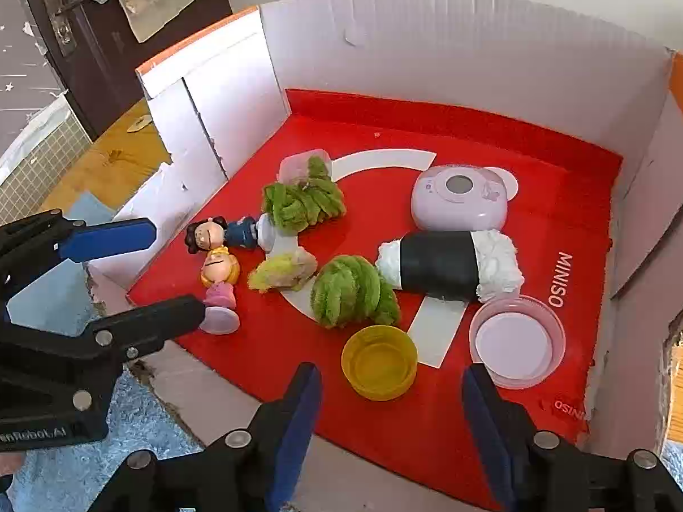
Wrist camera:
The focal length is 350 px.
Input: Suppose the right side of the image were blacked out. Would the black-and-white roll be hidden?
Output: yes
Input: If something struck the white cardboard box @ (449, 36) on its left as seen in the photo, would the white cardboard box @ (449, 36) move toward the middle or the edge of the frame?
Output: the edge
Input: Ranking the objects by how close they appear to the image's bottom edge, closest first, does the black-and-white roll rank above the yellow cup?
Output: no
